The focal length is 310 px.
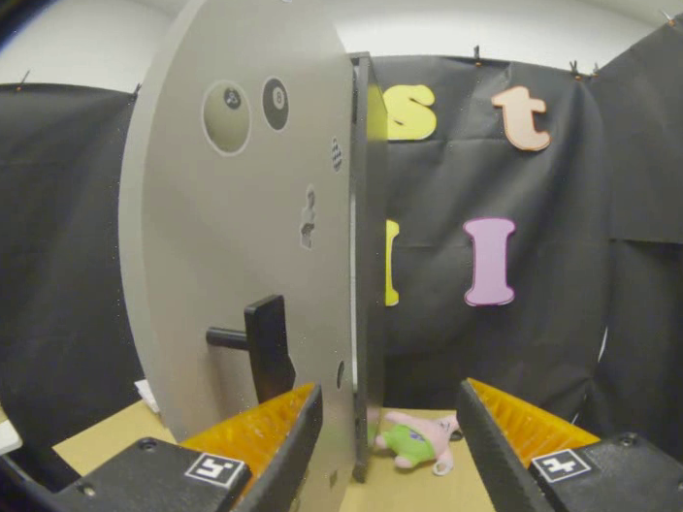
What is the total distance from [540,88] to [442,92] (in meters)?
0.371

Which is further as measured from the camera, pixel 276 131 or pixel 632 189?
pixel 632 189

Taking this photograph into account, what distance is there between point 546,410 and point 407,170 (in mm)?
1112

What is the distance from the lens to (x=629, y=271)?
63.6 cm

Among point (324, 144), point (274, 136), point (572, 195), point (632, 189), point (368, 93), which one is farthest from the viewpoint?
point (572, 195)

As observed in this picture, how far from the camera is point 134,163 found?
113 mm

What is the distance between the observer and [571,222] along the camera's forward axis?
0.786 metres

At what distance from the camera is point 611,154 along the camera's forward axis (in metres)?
0.678

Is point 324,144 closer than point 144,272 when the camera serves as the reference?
No

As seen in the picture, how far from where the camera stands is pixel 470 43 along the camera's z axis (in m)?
0.833

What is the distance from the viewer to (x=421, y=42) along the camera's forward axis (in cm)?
88.8

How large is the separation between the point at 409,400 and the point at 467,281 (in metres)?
0.528

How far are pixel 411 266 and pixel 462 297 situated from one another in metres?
0.193

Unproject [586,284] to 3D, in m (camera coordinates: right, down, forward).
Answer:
(0.780, 0.101, 0.771)

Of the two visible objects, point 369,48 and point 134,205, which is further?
point 369,48

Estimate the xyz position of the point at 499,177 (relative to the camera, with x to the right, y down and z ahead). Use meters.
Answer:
(0.478, -0.283, 0.849)

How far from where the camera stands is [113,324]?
101.4 centimetres

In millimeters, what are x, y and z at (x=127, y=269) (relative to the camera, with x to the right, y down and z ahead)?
(-99, 6, 118)

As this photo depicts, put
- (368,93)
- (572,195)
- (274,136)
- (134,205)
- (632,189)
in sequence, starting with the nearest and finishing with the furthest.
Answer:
1. (134,205)
2. (274,136)
3. (368,93)
4. (632,189)
5. (572,195)

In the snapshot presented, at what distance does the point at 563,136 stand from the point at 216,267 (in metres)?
1.097

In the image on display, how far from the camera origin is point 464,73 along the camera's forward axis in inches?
33.43

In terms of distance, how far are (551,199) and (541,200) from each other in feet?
0.123

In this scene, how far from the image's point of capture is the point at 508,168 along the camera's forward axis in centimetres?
83.6
